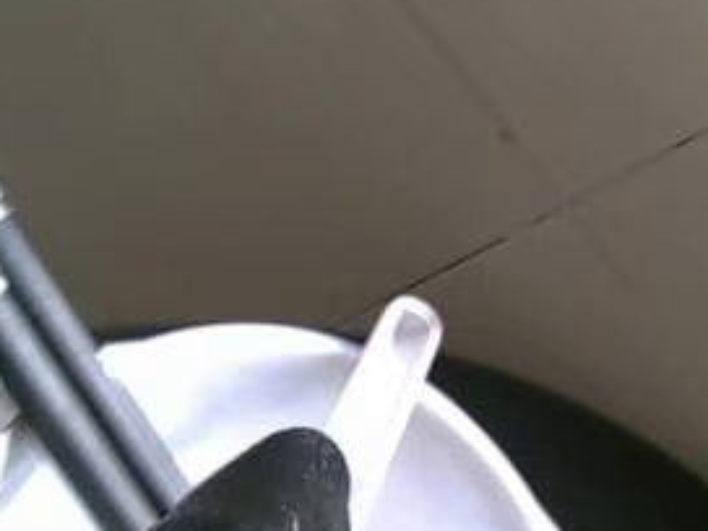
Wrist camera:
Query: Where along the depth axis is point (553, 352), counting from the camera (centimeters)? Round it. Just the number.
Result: 41
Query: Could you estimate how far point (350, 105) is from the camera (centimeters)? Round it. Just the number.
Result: 39
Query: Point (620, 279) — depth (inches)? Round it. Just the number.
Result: 15
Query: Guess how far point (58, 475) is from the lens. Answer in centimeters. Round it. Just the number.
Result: 15
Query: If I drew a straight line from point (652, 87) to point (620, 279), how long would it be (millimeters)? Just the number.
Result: 79
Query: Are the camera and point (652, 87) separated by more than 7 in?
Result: yes
